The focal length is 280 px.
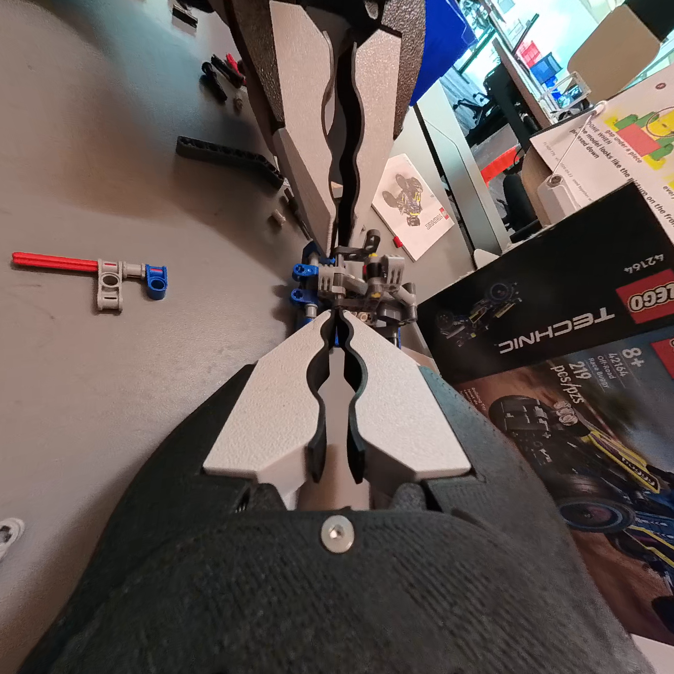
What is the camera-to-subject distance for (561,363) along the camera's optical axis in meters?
0.167

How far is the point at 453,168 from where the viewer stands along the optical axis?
449 mm

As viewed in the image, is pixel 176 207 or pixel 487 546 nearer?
pixel 487 546

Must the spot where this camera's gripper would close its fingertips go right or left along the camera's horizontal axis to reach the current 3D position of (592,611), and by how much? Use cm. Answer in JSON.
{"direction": "right", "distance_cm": 4.0}

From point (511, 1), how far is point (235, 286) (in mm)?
6348

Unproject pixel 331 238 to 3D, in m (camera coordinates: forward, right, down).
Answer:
(0.156, -0.003, -0.054)

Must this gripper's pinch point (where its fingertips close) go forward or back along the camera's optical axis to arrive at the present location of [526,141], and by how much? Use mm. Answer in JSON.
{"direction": "forward", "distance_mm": 1357}

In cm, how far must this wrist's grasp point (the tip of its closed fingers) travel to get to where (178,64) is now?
20.5

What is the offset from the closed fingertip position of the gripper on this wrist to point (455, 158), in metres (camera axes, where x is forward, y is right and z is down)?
(0.326, 0.201, -0.288)

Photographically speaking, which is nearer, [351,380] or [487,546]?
[487,546]

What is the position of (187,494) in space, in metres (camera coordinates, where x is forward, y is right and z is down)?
(0.059, -0.031, 0.033)

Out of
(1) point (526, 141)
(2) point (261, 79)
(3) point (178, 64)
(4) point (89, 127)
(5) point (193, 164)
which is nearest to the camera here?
(2) point (261, 79)

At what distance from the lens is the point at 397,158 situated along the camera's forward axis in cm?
33.0

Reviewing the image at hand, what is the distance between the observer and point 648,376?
5.63 inches

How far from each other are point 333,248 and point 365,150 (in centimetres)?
5.1

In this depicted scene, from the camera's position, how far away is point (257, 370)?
0.092 meters

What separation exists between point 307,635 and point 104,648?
0.027m

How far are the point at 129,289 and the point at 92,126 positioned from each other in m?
0.092

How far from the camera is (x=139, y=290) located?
4.99 inches

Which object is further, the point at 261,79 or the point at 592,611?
the point at 261,79

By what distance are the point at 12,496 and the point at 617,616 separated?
0.332m

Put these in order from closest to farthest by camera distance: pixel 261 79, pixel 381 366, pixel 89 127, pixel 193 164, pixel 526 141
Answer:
1. pixel 381 366
2. pixel 261 79
3. pixel 89 127
4. pixel 193 164
5. pixel 526 141

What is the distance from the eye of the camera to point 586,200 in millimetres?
255

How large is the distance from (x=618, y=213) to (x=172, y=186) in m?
0.229

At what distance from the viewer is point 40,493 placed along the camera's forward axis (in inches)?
3.50

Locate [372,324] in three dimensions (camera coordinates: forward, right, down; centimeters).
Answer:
(16.0, 2.0, -0.7)

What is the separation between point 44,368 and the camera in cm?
10.0
